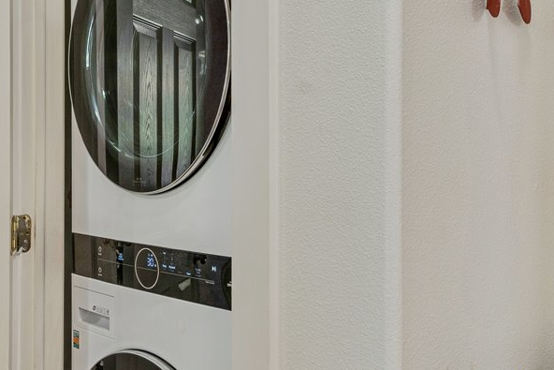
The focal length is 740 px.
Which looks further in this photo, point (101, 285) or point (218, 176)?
point (101, 285)

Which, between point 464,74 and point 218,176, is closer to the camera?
point 464,74

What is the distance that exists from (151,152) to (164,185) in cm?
8

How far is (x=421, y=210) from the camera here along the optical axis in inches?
36.2

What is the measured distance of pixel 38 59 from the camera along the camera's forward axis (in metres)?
1.69

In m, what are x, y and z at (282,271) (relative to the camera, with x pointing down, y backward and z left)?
(0.11, -0.99, -0.01)

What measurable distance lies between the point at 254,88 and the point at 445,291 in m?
0.37

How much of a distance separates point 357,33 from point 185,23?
0.51 m

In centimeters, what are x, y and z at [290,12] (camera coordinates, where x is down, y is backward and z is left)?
(-23, -97, -2)

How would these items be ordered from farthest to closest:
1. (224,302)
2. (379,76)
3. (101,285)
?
(101,285)
(224,302)
(379,76)

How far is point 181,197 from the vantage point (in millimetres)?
1352

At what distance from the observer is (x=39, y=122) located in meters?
1.70

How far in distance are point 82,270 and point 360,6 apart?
1032mm

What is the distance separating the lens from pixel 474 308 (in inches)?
40.4

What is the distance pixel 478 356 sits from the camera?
3.39ft

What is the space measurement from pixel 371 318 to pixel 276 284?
0.15 m

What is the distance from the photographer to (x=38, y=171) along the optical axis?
5.59 feet

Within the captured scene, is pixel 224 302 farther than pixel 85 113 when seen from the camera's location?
No

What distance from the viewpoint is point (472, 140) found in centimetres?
101

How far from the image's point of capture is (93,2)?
62.4 inches

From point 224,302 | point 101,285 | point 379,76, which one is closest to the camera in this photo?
point 379,76

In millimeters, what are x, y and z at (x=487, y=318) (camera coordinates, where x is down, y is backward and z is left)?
(184, -1050, -290)

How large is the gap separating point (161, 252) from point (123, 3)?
0.52 m
